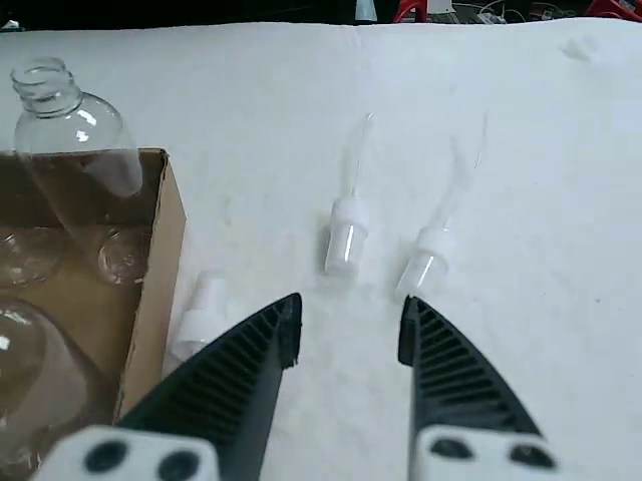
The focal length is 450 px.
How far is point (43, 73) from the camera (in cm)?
16.0
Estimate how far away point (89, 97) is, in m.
0.175
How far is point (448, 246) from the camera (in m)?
0.257
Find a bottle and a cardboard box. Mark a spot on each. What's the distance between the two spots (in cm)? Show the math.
Bottle: pixel (74, 142), depth ≈ 17.1 cm
Cardboard box: pixel (116, 323), depth ≈ 22.8 cm
Gap across the image ≈ 7.9 cm
Depth gap = 22.8 − 17.1 = 5.7 cm
Total distance = √(gap across the image² + depth gap²) = √(7.9² + 5.7²) = 9.7 cm
